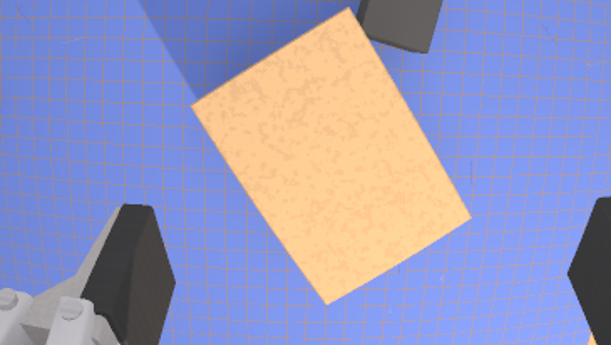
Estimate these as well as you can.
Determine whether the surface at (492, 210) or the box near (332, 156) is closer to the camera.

The box near (332, 156)

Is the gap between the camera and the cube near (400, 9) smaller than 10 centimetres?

No

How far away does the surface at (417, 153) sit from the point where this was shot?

Around 22.1 centimetres

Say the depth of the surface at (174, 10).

Around 27.5 centimetres

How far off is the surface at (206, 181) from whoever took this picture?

Around 30.1 centimetres

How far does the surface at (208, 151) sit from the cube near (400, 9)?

Around 13.8 centimetres

